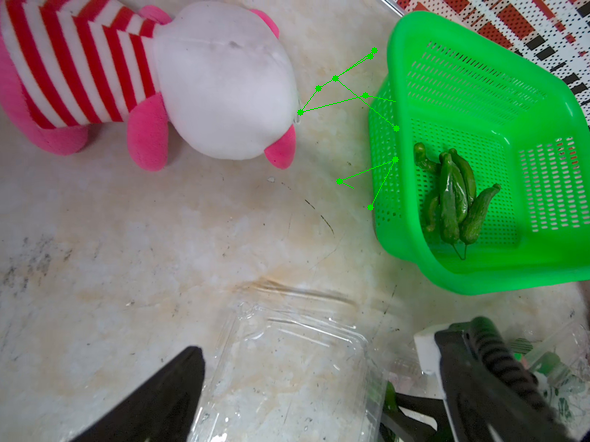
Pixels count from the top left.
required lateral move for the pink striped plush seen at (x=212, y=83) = left
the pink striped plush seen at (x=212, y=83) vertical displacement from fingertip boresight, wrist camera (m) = 0.09 up
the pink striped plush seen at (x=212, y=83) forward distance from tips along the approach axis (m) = 0.13
